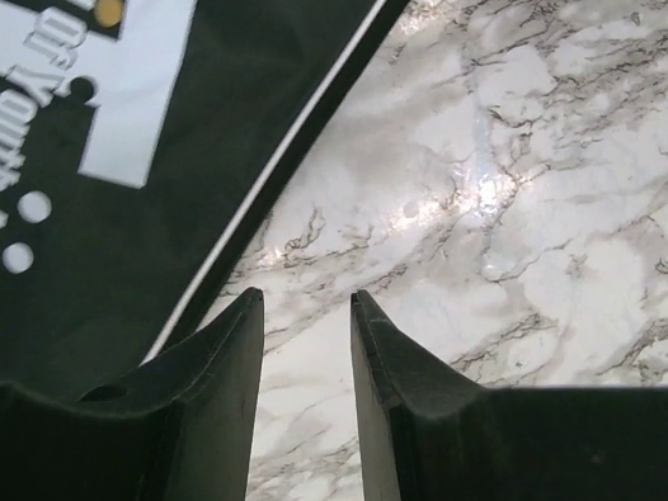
Q1. Work out how far pixel (280, 449) is from the camera's viewpoint.
A1. The depth is 0.306 m.

Q2. what is distance of pixel (94, 47) to the camera
A2. Maybe 0.224 m.

Q3. Depth check: which is nearer the camera, pixel (3, 133) or pixel (291, 477)?
A3. Pixel (3, 133).

Q4. Depth reading at pixel (90, 199)?
A4. Looks like 0.242 m.

Q5. If I drew a straight line from pixel (280, 449) to pixel (3, 133), how long would it be?
A5. It comes to 0.228 m.

Q6. Give the depth of pixel (492, 67) relative to the camera.
A6. Around 0.259 m.

Q7. what depth is pixel (309, 91) at
A7. Roughly 0.231 m.

